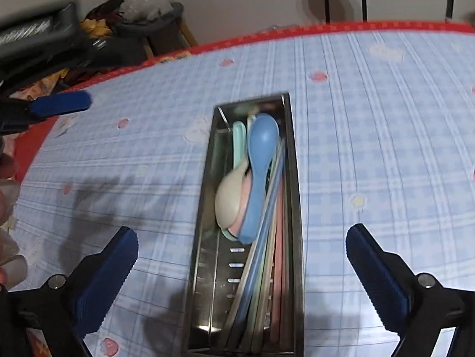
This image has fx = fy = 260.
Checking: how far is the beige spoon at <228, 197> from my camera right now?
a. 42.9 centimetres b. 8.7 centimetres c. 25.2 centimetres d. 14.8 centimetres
c
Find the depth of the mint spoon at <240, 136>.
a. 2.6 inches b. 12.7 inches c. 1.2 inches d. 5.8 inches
b
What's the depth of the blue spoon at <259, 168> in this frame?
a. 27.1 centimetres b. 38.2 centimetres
a
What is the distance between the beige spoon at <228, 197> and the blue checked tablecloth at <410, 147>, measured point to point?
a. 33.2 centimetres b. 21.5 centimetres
b
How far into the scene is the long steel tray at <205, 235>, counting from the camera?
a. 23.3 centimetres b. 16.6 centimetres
a
